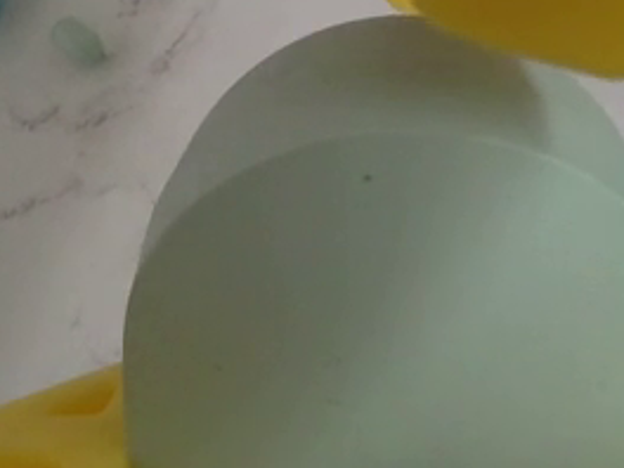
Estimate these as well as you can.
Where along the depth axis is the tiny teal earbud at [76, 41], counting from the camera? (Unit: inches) 13.6
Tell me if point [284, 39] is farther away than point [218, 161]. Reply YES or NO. YES
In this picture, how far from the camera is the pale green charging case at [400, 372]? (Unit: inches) 2.4
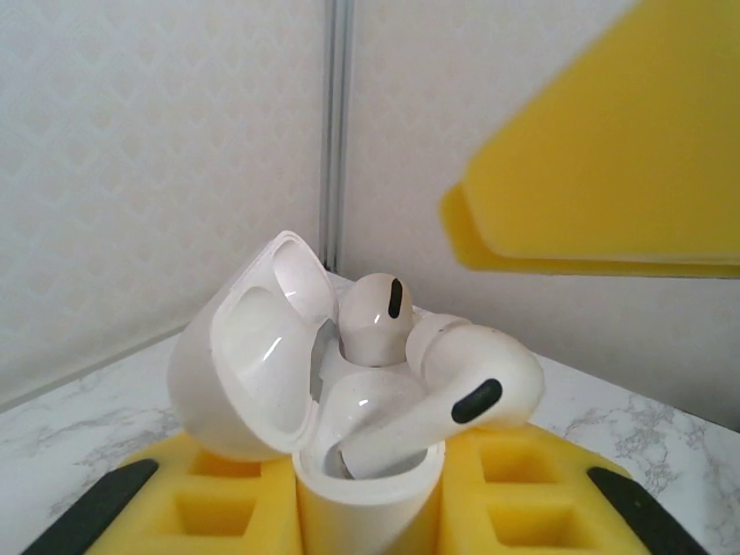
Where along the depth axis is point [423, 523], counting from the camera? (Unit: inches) 2.6
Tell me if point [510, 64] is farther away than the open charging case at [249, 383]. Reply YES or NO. YES
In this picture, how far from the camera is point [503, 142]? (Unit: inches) 2.3
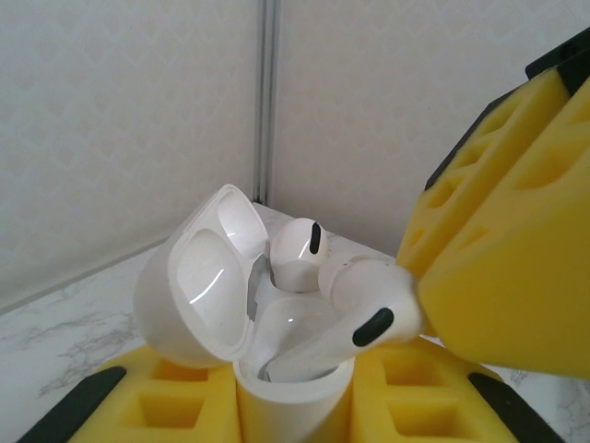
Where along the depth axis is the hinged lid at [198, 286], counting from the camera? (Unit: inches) 2.6
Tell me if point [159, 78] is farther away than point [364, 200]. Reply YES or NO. NO
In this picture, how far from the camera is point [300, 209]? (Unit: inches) 35.3
